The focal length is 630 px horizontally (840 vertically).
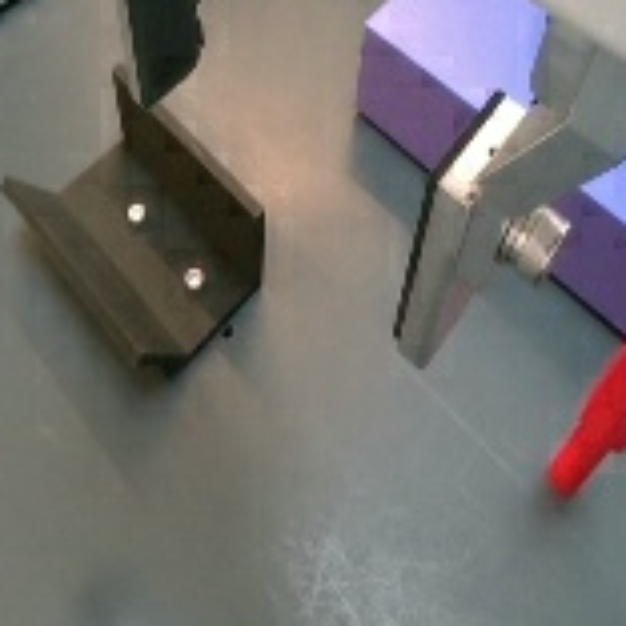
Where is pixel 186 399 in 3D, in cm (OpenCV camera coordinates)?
(-6.6, 3.4, 32.0)

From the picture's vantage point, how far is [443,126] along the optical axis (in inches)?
14.59

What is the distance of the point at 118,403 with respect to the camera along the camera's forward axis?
1.034ft

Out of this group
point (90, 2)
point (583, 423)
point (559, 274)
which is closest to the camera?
point (583, 423)

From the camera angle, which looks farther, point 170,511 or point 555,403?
point 555,403

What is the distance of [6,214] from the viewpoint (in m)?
0.36

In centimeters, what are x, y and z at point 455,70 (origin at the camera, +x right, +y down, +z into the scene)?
(7.9, -10.3, 36.1)

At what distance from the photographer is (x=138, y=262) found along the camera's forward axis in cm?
34.6

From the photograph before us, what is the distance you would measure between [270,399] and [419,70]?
16.5 cm

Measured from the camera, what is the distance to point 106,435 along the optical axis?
1.009 feet

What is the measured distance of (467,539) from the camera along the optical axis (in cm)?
30.3

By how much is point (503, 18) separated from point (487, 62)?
1.32 inches

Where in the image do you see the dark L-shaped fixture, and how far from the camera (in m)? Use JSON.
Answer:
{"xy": [138, 250], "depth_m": 0.350}

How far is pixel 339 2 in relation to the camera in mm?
465

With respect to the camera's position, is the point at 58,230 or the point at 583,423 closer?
the point at 583,423

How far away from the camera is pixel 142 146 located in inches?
14.47

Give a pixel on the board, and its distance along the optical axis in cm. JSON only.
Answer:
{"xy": [455, 62], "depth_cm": 36.5}

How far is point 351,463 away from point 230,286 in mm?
98

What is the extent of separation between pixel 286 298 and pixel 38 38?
0.796 ft
